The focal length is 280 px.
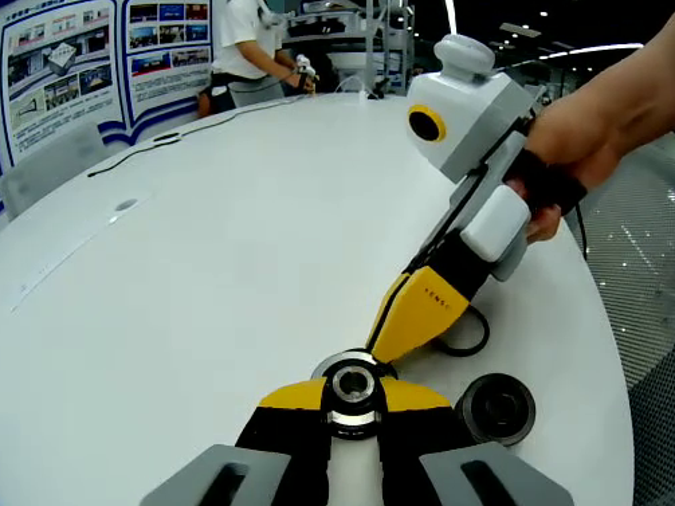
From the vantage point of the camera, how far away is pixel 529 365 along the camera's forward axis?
0.454ft

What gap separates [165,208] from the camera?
326mm

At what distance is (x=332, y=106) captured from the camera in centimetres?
99.1

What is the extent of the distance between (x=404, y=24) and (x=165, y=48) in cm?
264.6

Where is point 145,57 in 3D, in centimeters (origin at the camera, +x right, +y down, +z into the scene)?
(-151.3, -150.3, 142.0)

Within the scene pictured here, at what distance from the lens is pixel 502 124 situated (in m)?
0.123

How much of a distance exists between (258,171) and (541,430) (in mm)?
447

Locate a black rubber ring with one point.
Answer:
(499, 407)

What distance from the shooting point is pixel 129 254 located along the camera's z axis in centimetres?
24.5

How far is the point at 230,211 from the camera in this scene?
1.011 feet

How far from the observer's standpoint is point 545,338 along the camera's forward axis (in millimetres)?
152

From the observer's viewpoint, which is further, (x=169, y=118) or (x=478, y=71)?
(x=169, y=118)

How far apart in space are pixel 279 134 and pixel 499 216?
1.962 feet

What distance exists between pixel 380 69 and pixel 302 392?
3.021 meters

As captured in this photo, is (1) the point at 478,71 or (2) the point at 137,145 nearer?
(1) the point at 478,71

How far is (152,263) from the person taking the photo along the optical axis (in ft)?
0.761

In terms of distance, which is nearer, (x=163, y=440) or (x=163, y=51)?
(x=163, y=440)

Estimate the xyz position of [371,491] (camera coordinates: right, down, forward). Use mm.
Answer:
(14, 108, 94)
